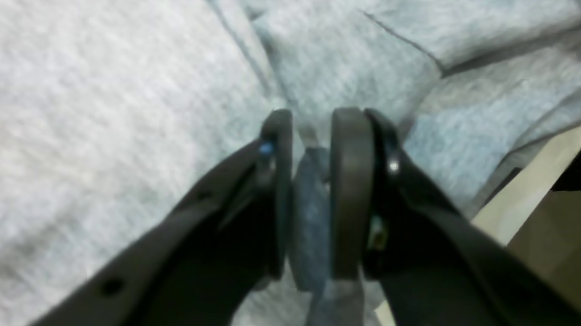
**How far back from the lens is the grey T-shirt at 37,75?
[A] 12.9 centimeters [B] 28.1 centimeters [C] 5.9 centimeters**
A

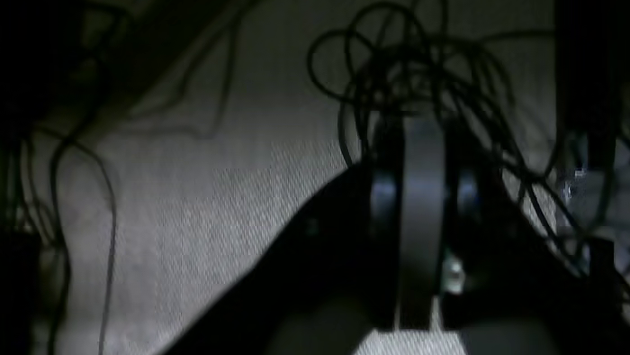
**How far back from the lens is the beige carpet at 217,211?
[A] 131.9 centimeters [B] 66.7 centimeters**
B

